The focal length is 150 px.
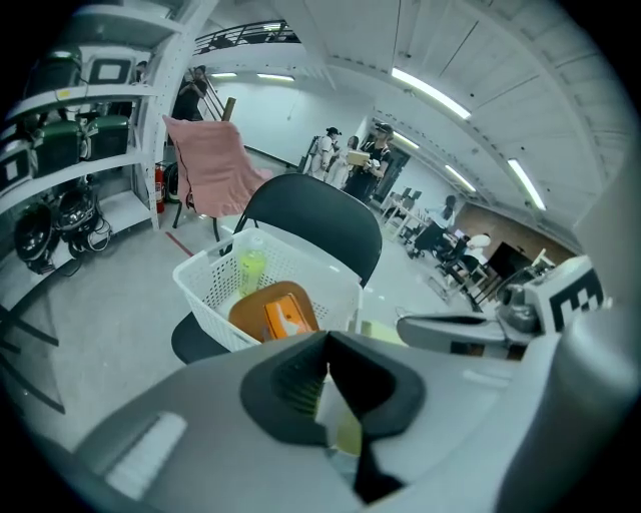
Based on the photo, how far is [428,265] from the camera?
3.202 meters

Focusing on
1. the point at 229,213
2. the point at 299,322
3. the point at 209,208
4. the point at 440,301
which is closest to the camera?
the point at 299,322

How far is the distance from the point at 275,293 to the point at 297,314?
113mm

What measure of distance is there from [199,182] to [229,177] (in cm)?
20.1

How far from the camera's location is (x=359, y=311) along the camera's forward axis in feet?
1.046

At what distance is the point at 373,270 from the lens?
17.12 inches

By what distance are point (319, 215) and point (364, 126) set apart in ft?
14.960

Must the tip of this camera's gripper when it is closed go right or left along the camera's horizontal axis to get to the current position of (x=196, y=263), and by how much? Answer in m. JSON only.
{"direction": "left", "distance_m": 0.252}

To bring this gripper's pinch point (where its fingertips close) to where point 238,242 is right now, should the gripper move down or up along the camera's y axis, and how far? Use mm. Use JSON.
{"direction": "up", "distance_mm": 87}

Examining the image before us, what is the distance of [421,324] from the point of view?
12.8 centimetres

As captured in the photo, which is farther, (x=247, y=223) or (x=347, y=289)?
(x=247, y=223)

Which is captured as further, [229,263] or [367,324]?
[367,324]

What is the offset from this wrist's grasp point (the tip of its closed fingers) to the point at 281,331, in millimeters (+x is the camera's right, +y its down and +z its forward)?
(-106, 115, 202)

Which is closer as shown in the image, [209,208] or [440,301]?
[209,208]

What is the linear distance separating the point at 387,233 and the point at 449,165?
2.984 metres

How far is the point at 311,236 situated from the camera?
447 mm

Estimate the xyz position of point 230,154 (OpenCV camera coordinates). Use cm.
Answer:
(-47.5, -51.2, 60.0)

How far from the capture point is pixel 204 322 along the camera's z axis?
24.0 centimetres

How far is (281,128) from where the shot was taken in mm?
3315

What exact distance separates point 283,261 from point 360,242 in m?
0.225

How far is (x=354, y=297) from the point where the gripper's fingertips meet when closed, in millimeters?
288

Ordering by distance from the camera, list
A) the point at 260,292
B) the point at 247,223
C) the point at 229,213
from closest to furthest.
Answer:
1. the point at 260,292
2. the point at 229,213
3. the point at 247,223

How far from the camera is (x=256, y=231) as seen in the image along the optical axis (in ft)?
1.276

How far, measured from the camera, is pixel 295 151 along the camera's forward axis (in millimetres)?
3543

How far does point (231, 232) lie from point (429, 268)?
3.735 meters

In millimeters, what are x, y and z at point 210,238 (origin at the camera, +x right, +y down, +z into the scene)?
(-935, -143, 1056)

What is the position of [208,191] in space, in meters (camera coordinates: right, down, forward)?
(-0.704, -0.390, 0.737)
